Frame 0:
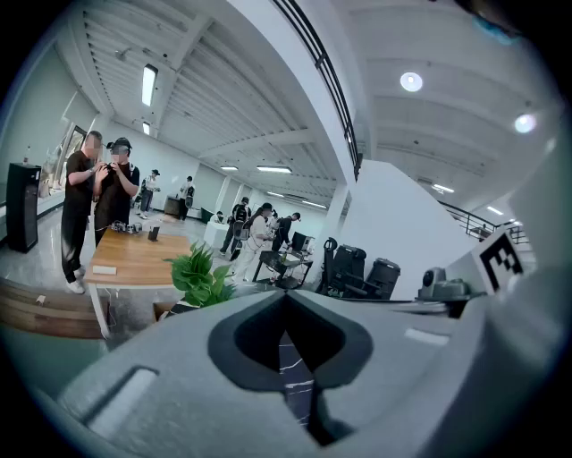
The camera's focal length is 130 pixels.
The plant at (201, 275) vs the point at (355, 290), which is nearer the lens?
plant at (201, 275)
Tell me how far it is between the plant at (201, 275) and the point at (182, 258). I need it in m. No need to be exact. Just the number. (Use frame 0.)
0.1
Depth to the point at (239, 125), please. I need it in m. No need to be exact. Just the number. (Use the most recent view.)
2.2
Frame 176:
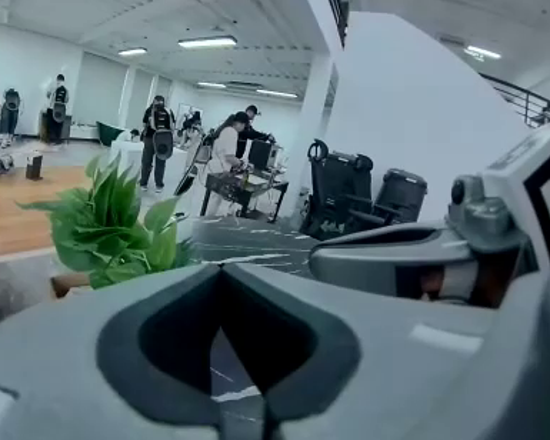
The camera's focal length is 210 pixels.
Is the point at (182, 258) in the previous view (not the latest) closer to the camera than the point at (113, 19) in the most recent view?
Yes.
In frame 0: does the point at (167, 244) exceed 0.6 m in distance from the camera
Yes.
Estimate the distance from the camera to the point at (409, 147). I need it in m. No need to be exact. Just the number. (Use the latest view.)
3.3
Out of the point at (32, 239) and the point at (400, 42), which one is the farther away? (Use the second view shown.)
point at (400, 42)
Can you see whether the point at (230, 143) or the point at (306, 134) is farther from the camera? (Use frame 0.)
point at (230, 143)
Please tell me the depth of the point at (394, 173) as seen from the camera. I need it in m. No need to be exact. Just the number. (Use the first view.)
3.2
